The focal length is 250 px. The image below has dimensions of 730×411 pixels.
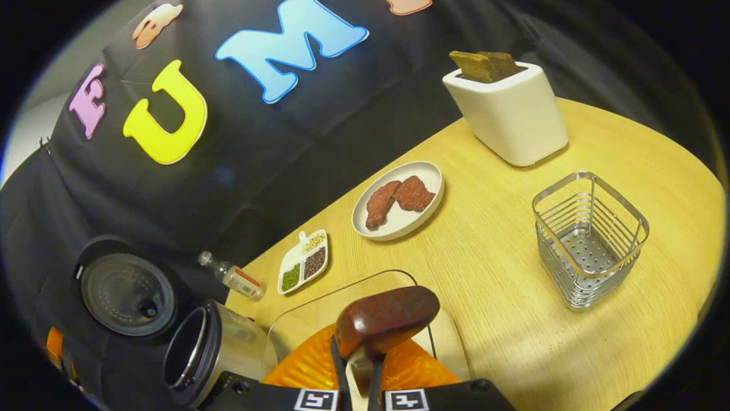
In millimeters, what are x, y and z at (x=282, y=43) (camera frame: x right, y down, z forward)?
(-224, -521, 509)

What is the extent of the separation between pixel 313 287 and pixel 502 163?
1.505ft

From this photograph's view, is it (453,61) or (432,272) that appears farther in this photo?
(453,61)

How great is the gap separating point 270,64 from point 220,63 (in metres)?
0.165

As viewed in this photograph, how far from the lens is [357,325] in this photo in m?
0.070

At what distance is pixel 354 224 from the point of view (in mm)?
502

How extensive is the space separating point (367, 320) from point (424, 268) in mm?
292

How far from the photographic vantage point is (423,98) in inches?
25.57

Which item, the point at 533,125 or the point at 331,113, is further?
the point at 331,113

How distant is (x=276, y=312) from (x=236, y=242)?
419 mm

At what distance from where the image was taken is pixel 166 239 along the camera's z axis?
2.285ft

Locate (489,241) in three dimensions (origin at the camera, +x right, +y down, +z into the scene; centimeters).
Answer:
(17.3, 5.4, 30.4)

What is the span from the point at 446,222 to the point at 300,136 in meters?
0.484

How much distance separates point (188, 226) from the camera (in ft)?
2.311

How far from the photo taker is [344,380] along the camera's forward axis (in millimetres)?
68

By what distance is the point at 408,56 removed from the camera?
0.579 m

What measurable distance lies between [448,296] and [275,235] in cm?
65.5

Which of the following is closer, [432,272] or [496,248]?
[496,248]

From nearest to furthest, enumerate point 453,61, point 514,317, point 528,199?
point 514,317 < point 528,199 < point 453,61

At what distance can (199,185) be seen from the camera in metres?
0.656

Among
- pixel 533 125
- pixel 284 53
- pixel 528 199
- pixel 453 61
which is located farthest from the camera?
pixel 453 61

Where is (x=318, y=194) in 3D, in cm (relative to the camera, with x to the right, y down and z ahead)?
(-14.4, -4.1, 74.7)

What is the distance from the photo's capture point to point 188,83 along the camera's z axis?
497mm
